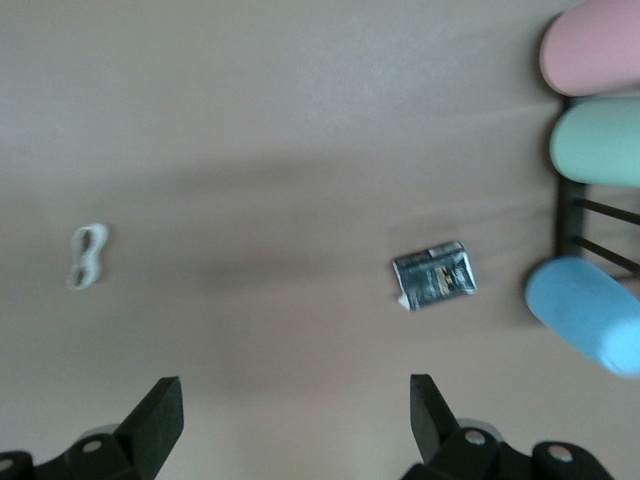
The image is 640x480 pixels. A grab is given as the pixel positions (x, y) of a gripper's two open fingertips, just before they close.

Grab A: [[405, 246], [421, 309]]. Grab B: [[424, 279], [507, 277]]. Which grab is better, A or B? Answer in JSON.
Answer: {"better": "A", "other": "finger_hits_object"}

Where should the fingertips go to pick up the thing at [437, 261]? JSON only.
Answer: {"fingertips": [[390, 279], [471, 252]]}

